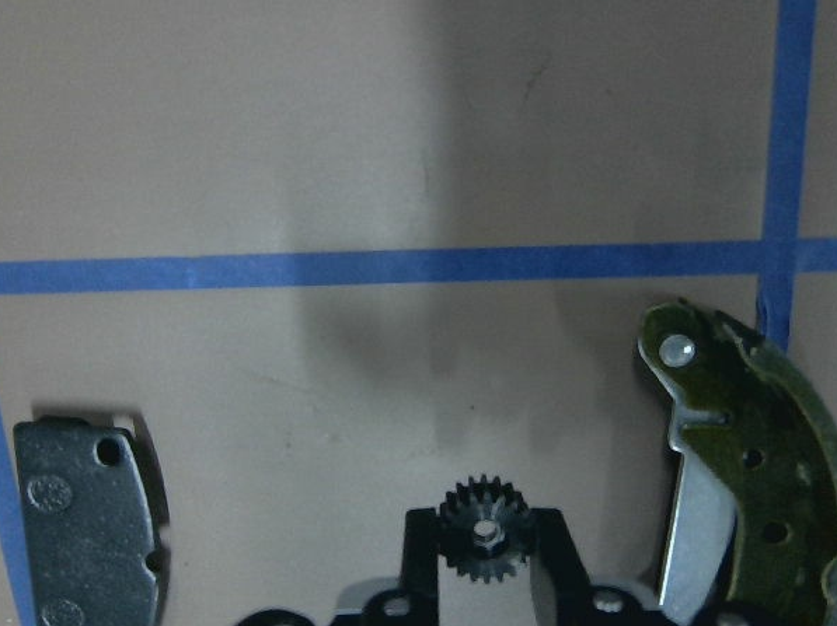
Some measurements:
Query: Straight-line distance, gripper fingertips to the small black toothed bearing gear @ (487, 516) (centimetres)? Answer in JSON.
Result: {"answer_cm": 1.0}
